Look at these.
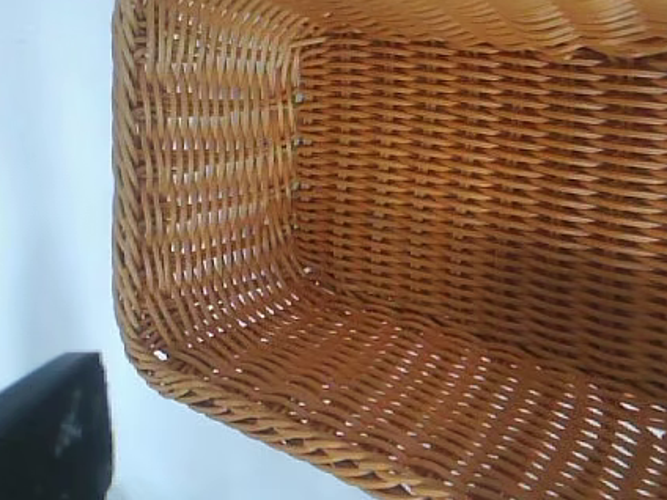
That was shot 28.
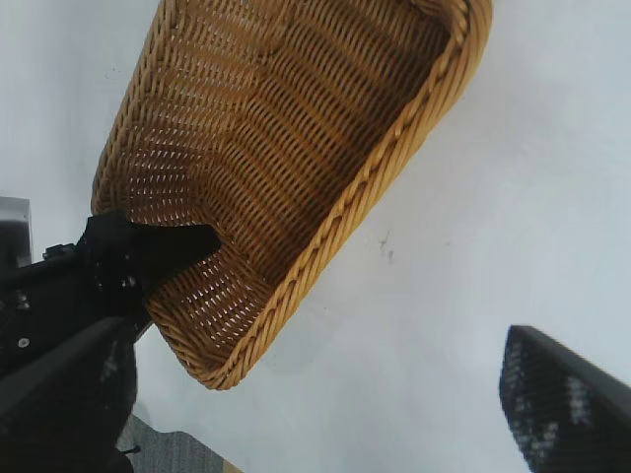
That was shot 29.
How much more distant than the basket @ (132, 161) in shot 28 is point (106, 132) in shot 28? Around 17.8 cm deeper.
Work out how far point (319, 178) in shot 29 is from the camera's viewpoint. I'd estimate 34.3 cm.
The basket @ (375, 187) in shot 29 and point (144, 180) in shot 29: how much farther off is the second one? by 14.1 cm
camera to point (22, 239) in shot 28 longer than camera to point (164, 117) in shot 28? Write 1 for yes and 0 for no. 1
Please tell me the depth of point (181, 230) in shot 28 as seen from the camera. I'd say 36.3 cm.
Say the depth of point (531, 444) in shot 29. It's about 10.5 cm away.
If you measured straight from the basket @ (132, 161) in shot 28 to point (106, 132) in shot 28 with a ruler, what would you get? Roughly 19.2 cm.
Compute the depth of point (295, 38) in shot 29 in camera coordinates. 34.2 cm or so.
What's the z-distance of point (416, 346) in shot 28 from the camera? The depth is 33.8 cm.
